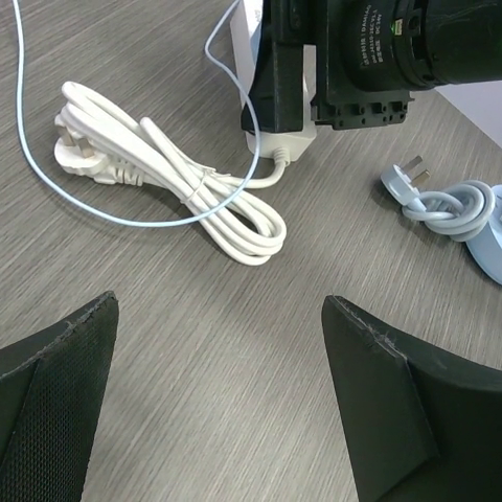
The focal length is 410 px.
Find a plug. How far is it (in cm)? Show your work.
Pixel: (403, 187)
Edges: (400, 167), (422, 212)
Apparent span = sqrt((422 - 400)^2 + (212 - 167)^2) = 50 px
True span: about 4.5 cm
Distance = focal length * true span / apparent span = 410 * 4.5 / 50 = 36.9 cm
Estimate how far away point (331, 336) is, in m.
0.139
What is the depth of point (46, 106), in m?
0.285
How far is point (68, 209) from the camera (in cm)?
26.3
